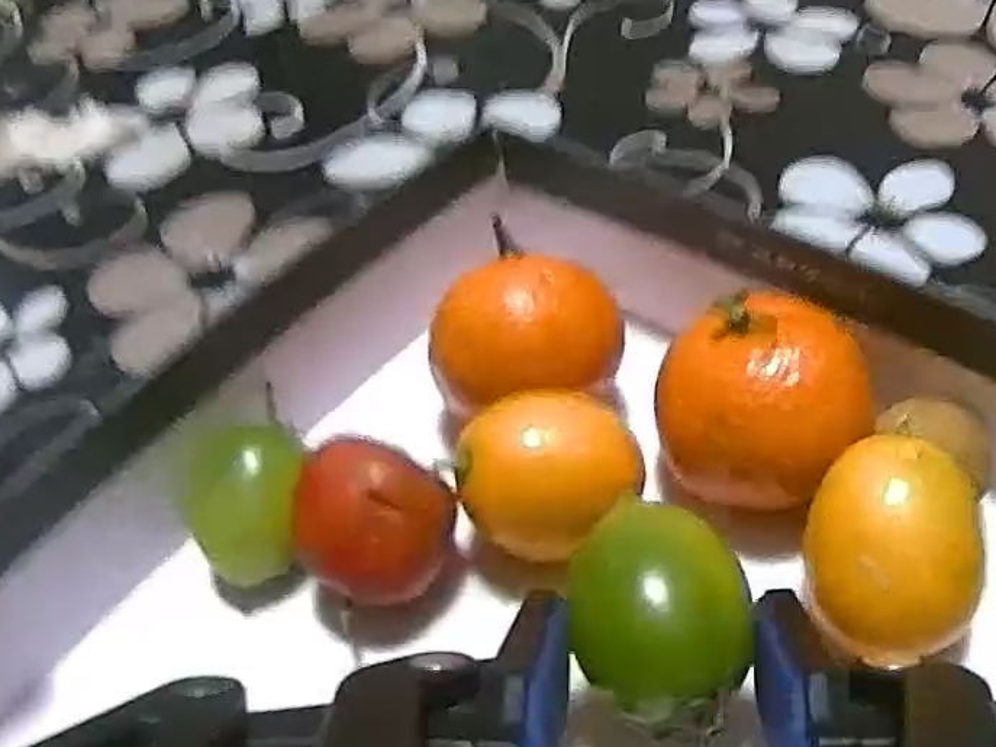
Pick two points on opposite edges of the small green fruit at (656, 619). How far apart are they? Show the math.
Real size ≈ 2.6 cm
Endpoints: (608, 692), (715, 532)
Apparent size = √((715 − 608)² + (692 − 532)²) = 192 px
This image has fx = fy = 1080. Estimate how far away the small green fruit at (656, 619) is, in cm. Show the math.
Depth = focal length × real size ÷ apparent size = 1080 × 2.6 ÷ 192 = 14.6 cm
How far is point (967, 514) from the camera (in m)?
0.175
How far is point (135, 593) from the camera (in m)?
0.199
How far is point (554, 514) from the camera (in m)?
0.187
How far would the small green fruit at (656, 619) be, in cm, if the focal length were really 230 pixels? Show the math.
Depth = focal length × real size ÷ apparent size = 230 × 2.6 ÷ 192 = 3.1 cm
